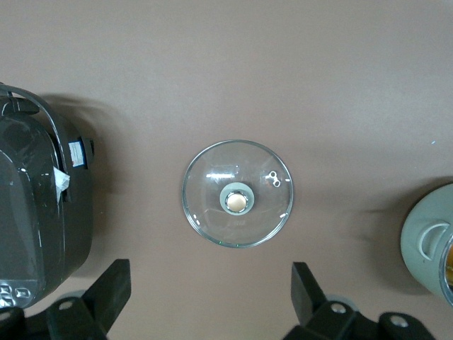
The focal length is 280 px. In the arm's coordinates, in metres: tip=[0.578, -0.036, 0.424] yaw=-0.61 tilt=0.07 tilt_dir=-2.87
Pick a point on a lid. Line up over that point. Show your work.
Lid: pixel (238, 189)
Spot straight below the gripper: (233, 173)
Offset right in the picture ≈ 0.010 m
Offset up in the picture ≈ -0.026 m
Picture right, in the arm's axes = (cos(yaw), sin(yaw)) = (cos(-0.61), sin(-0.61)) = (0.820, -0.573)
Picture up, in the arm's axes = (-sin(yaw), cos(yaw)) = (0.573, 0.820)
Move = offset right × picture right + offset up × picture up = 0.010 × (0.820, -0.573) + (-0.026) × (0.573, 0.820) = (-0.007, -0.027) m
Target = tip + move = (0.578, -0.036) + (-0.007, -0.027) = (0.571, -0.063) m
Distance to move = √((-0.007)² + (-0.027)²) = 0.028 m
Lined up before the move (within 0.02 m)? 0.028 ≥ 0.02, so no
